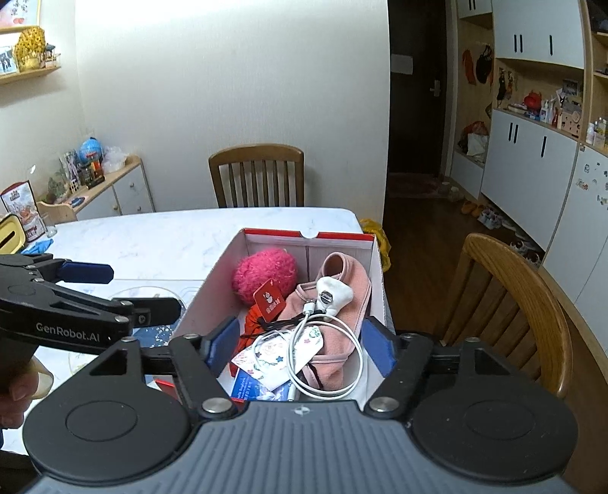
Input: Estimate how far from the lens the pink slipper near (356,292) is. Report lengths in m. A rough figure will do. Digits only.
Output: 0.39
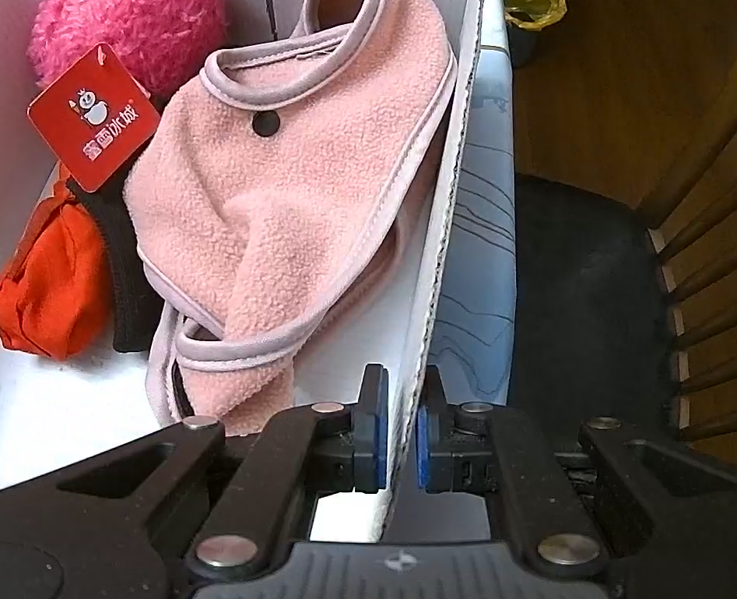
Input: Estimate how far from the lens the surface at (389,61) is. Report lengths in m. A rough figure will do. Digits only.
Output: 0.22
